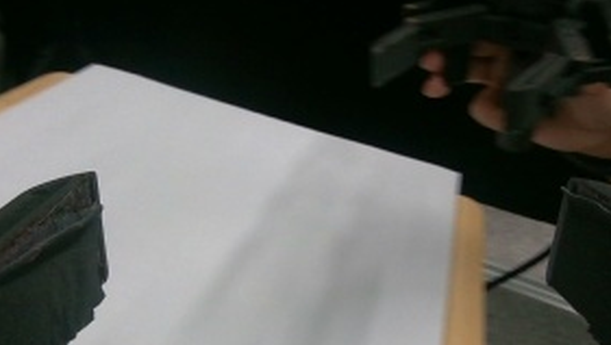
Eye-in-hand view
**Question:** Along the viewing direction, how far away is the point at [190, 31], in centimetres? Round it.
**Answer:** Close to 129 centimetres.

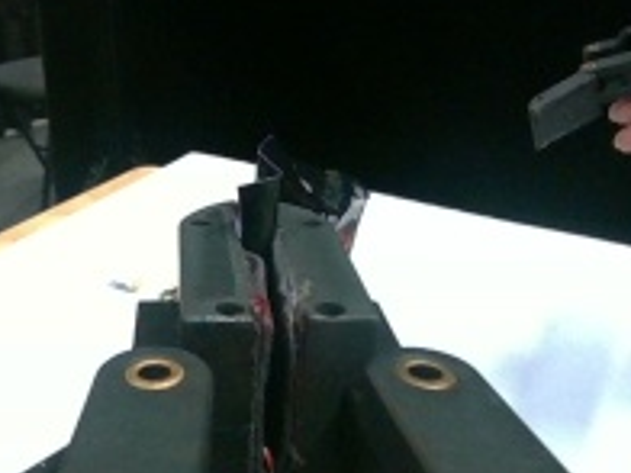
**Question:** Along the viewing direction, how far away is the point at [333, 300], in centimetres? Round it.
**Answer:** Close to 8 centimetres.

